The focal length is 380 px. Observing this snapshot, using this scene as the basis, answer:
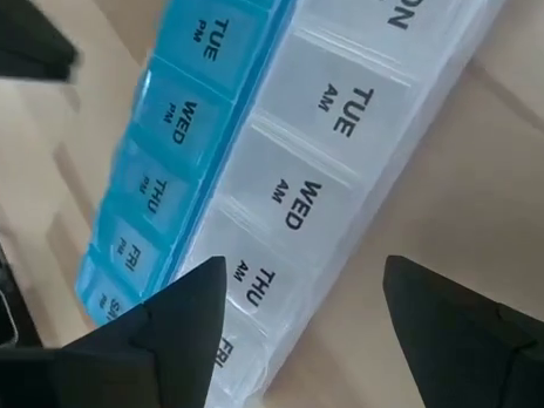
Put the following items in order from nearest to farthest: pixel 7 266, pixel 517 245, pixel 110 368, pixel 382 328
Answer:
1. pixel 110 368
2. pixel 517 245
3. pixel 382 328
4. pixel 7 266

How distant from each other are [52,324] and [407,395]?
22.5 cm

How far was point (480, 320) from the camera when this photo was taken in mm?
67

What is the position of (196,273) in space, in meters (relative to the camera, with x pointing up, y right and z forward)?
(-0.017, -0.018, 0.090)

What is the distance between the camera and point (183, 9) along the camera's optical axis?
4.98 inches

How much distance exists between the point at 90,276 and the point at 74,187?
0.091m

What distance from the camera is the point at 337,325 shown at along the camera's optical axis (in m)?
0.136

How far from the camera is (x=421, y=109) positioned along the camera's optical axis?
103mm

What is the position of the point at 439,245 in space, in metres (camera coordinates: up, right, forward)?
(-0.013, 0.051, 0.116)

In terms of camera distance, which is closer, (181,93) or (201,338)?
(201,338)

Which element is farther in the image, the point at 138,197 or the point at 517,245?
the point at 138,197

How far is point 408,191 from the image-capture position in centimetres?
12.0

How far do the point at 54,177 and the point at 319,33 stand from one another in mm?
197

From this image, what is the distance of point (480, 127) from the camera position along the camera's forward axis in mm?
108

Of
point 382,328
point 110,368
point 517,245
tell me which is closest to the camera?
point 110,368

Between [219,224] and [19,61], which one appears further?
[219,224]

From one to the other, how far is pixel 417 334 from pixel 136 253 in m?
0.100

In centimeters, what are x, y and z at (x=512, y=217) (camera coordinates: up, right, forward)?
(-0.4, 6.7, 10.5)

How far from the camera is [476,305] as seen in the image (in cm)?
7.4

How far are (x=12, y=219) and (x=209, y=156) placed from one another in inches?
8.79

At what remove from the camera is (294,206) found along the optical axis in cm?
11.8

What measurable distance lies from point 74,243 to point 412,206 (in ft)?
0.641

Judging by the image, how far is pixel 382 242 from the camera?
12.5 centimetres
